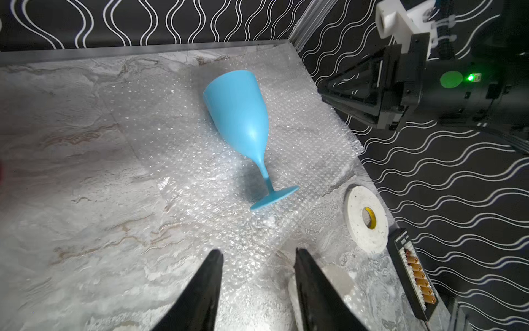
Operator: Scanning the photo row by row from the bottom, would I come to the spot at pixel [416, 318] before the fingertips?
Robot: yes
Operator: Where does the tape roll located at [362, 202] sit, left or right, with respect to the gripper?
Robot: right
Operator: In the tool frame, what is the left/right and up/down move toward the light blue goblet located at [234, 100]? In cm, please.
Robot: 3.4 left and 4.2 up
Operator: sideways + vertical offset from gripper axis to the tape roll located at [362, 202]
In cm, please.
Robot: 21.4 right and 16.6 down
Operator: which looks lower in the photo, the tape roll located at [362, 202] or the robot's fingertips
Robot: the robot's fingertips
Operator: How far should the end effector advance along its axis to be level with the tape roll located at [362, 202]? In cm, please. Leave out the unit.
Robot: 24.4
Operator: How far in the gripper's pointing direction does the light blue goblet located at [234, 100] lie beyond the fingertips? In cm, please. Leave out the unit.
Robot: 18.2
